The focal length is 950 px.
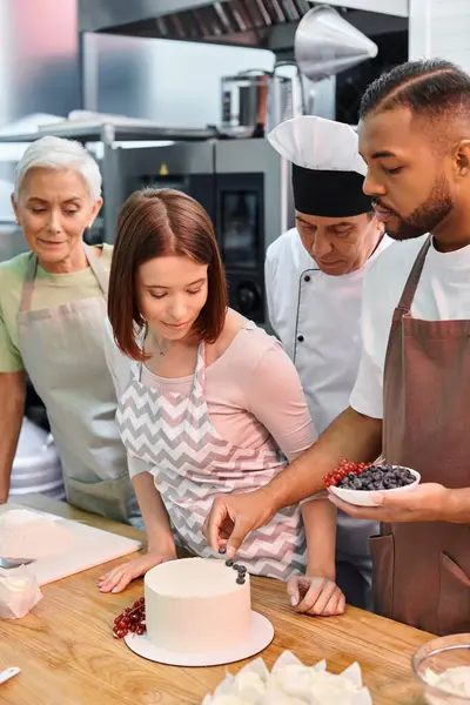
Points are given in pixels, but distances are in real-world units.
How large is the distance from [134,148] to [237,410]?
1.91 m

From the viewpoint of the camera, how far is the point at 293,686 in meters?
1.27

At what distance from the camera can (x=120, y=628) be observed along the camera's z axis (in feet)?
5.34

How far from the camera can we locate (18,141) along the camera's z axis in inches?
156

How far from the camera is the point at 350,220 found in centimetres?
204

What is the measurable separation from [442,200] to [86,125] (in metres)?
2.23

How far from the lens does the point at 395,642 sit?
61.3 inches

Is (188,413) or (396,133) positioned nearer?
(396,133)

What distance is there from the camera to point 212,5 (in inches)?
123

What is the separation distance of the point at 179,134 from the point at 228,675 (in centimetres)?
266

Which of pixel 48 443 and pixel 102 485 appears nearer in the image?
pixel 102 485

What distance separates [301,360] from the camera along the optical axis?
234 cm

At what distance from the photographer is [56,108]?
433 cm

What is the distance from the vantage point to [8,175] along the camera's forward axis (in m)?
4.21

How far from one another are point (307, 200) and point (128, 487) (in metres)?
0.88

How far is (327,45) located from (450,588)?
169 centimetres

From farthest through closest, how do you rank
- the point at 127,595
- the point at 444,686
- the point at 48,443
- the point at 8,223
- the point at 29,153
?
the point at 8,223 > the point at 48,443 > the point at 29,153 > the point at 127,595 > the point at 444,686

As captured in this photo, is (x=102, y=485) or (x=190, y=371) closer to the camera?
(x=190, y=371)

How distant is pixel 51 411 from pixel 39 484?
0.74m

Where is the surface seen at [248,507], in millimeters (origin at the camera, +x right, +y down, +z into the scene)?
(25, 283, 1741)

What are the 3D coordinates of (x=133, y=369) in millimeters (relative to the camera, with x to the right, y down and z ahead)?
(-215, 36, 2014)

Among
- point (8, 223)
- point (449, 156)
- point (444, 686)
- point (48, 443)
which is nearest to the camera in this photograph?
point (444, 686)

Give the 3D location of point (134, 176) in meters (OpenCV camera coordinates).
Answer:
(-0.38, -0.66, 3.59)
